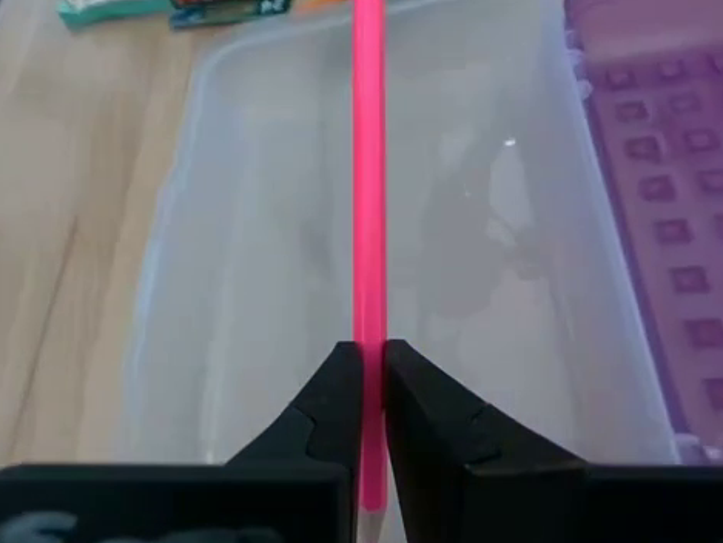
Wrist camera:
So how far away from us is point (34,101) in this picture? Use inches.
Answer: 10
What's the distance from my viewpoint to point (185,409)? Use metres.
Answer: 0.15
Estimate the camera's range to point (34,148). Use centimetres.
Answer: 24
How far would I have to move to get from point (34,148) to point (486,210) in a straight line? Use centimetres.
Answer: 22
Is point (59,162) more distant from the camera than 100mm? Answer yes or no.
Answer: Yes
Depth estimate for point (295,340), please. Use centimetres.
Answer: 17
